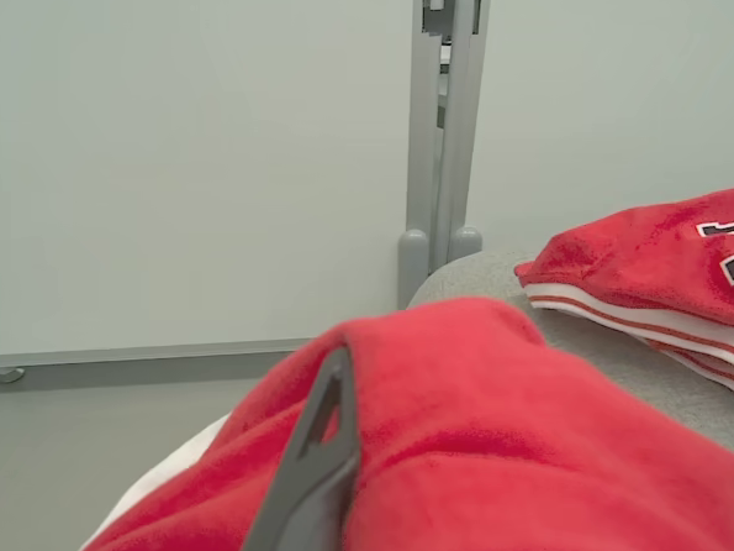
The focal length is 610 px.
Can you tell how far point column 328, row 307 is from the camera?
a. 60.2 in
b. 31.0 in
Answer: b. 31.0 in
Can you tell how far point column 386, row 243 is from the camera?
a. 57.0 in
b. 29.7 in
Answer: b. 29.7 in
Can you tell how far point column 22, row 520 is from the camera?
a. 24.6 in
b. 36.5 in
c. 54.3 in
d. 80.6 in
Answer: a. 24.6 in
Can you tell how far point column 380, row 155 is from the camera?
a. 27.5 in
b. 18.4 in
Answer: a. 27.5 in
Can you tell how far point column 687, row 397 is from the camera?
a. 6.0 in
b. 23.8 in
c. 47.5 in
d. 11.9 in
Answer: d. 11.9 in
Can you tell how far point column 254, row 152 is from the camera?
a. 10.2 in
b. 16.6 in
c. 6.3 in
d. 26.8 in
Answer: d. 26.8 in
